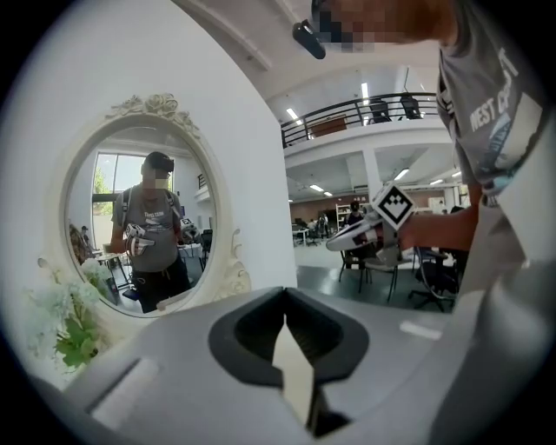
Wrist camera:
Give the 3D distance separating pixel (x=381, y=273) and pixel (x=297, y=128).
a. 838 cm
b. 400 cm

b.

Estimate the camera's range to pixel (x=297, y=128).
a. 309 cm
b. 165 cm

a.

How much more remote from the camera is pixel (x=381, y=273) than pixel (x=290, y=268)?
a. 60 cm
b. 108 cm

b.

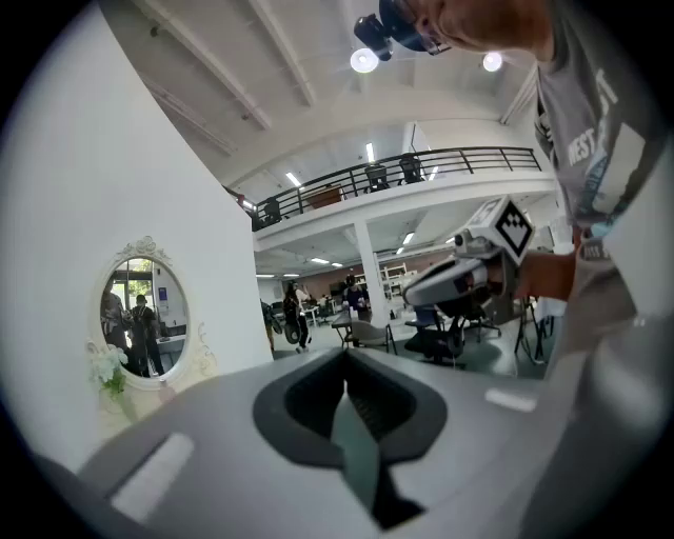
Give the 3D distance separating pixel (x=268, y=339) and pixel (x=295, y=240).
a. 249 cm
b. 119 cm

a.

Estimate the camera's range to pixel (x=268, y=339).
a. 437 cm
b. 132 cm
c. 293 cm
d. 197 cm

b.

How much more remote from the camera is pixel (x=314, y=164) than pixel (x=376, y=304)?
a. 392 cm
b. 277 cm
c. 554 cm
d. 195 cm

d.

